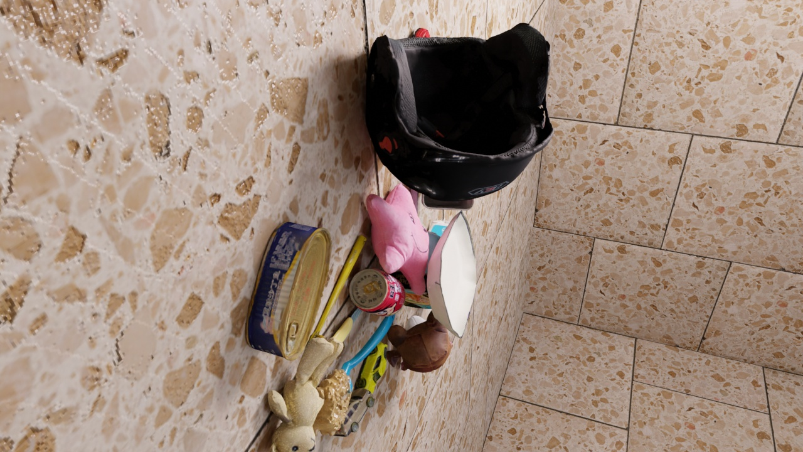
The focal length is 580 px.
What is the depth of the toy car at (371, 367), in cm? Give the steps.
Opposite edges: (384, 343), (365, 389)
Real span across the line of sight ≈ 8.6 cm
Span in the image = sqrt((384 - 365)^2 + (389 - 343)^2) = 50 px
Distance = focal length * real span / span in the image = 580 * 8.6 / 50 = 99.8 cm
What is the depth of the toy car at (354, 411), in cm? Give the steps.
Opposite edges: (365, 388), (344, 436)
Real span across the line of sight ≈ 8.2 cm
Span in the image = sqrt((365 - 344)^2 + (436 - 388)^2) = 52 px
Distance = focal length * real span / span in the image = 580 * 8.2 / 52 = 91.5 cm
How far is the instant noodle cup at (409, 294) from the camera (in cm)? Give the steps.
Opposite edges: (434, 226), (421, 308)
Real span across the line of sight ≈ 14.9 cm
Span in the image = sqrt((434 - 421)^2 + (308 - 226)^2) = 83 px
Distance = focal length * real span / span in the image = 580 * 14.9 / 83 = 104.1 cm
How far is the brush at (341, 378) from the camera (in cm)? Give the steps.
Opposite edges: (388, 316), (330, 434)
Real span across the line of sight ≈ 20.1 cm
Span in the image = sqrt((388 - 330)^2 + (434 - 316)^2) = 131 px
Distance = focal length * real span / span in the image = 580 * 20.1 / 131 = 89.0 cm
